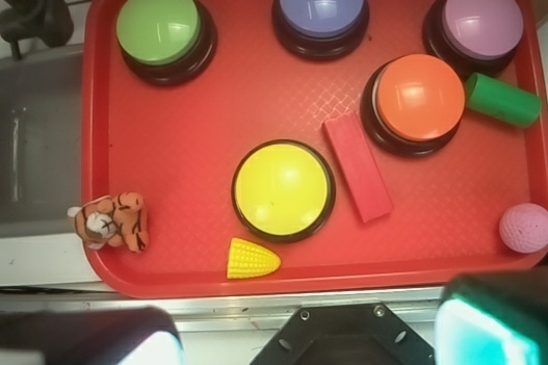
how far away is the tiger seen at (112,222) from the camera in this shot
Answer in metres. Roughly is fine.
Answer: I'd say 0.26 metres.
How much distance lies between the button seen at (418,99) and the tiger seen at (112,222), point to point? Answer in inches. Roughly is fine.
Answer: roughly 10 inches
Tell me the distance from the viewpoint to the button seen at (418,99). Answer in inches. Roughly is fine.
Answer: 10 inches from the camera.
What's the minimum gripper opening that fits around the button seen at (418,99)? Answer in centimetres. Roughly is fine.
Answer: Around 7 centimetres, I'd say.
